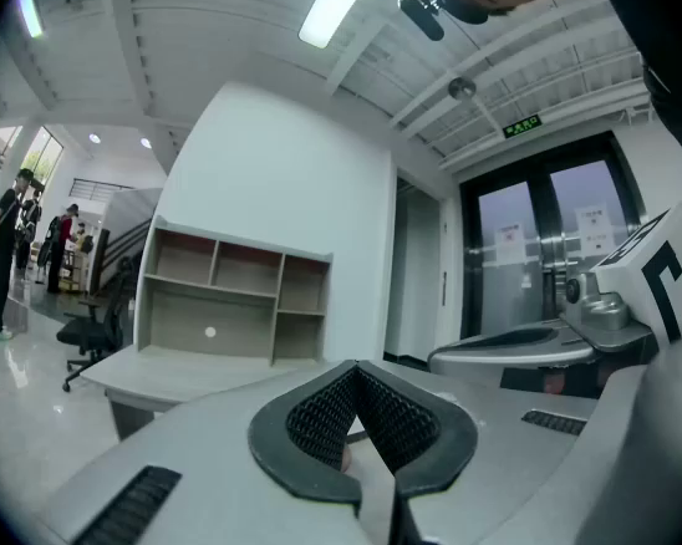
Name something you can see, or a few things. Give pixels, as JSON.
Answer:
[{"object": "desk", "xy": [166, 376]}]

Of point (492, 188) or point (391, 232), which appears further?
point (492, 188)

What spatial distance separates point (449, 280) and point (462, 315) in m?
0.437

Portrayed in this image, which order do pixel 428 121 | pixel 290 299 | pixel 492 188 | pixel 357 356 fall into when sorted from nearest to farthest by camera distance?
pixel 290 299, pixel 357 356, pixel 428 121, pixel 492 188

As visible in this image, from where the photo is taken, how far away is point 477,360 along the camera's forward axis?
8.9 centimetres

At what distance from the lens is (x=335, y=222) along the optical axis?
1.140 meters

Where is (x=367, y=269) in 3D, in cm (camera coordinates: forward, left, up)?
(123.0, -17.7, 2.0)

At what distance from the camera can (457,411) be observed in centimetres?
5.4

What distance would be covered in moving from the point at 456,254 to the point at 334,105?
1.808m

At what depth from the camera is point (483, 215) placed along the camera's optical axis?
1.775 m

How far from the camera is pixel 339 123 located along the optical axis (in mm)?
1200

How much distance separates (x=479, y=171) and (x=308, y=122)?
1.953m

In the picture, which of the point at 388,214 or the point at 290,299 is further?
the point at 388,214

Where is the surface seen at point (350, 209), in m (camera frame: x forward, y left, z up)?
(1.195, -0.060, 0.415)

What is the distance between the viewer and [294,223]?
102.2cm

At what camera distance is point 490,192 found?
168.8 cm

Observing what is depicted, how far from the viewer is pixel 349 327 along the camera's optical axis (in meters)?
1.142

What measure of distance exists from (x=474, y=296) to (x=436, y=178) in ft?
4.440
